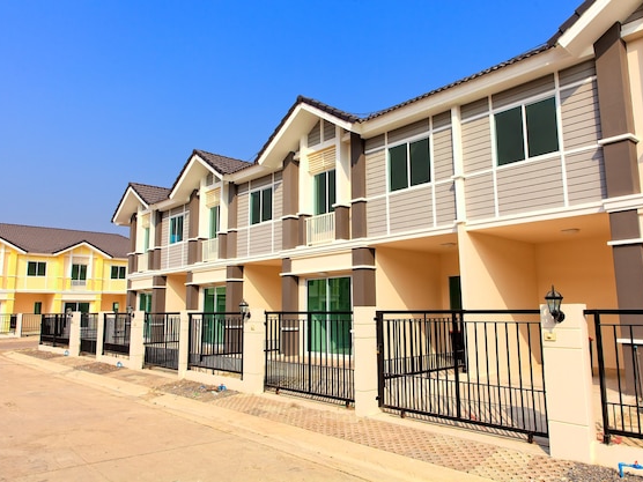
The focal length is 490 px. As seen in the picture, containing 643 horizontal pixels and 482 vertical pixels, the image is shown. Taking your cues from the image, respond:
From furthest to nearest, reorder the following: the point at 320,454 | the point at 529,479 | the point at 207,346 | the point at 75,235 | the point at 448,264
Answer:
the point at 75,235 > the point at 448,264 > the point at 207,346 > the point at 320,454 > the point at 529,479

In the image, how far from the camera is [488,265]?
12.5 m

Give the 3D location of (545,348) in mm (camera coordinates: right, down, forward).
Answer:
(2775, 1333, 5986)

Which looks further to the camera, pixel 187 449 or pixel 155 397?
pixel 155 397

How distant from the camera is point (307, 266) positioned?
1616cm

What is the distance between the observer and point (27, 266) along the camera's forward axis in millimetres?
38527

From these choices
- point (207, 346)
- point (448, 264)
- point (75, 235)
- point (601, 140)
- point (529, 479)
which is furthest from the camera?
point (75, 235)

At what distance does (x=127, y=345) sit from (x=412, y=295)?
376 inches

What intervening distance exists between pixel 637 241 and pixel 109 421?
10148 mm

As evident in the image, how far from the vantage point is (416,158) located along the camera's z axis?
1365cm

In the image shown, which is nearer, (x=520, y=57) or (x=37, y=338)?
(x=520, y=57)

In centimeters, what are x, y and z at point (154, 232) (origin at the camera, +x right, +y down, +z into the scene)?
(-880, -43, 2594)

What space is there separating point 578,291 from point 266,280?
1170 centimetres

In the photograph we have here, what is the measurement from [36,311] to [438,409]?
1610 inches

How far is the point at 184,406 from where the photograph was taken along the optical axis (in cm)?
979

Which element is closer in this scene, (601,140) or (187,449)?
(187,449)

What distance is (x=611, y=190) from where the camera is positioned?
9599 millimetres

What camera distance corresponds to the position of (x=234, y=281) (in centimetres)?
1940

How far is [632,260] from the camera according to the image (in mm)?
9050

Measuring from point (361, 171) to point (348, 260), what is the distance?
274 centimetres

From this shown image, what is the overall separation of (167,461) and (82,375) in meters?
9.74

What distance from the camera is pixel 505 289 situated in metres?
12.9

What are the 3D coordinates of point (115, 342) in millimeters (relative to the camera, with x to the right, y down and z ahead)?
(-7225, 3563, 17272)
